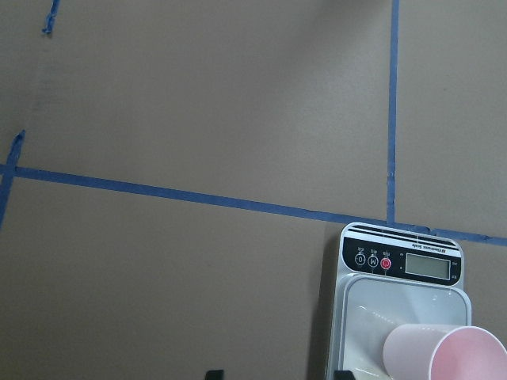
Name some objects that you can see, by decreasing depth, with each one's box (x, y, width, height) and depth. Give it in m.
white digital kitchen scale: [326, 222, 145, 158], 0.374 m
pink plastic cup: [383, 324, 124, 56], 0.310 m

